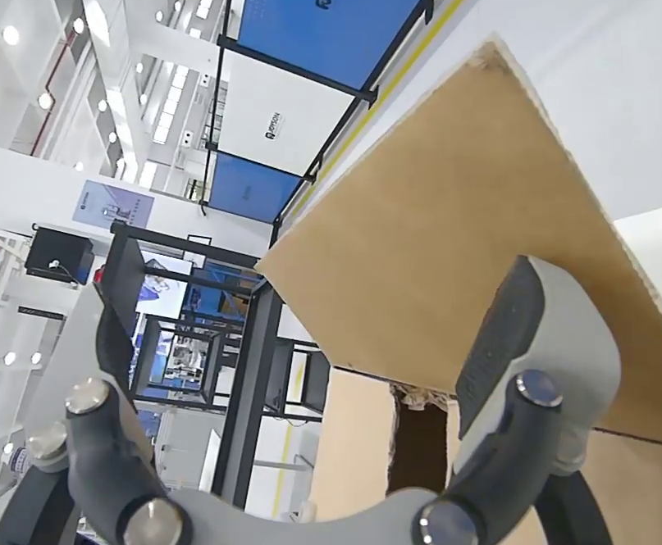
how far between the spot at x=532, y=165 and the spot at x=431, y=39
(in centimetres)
252.0
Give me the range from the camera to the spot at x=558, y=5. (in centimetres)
125.7
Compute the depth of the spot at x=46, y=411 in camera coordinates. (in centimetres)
8.1
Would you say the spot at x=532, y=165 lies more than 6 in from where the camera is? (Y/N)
N
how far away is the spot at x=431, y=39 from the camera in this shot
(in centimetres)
218.8
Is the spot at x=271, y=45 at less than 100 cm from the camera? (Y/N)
N
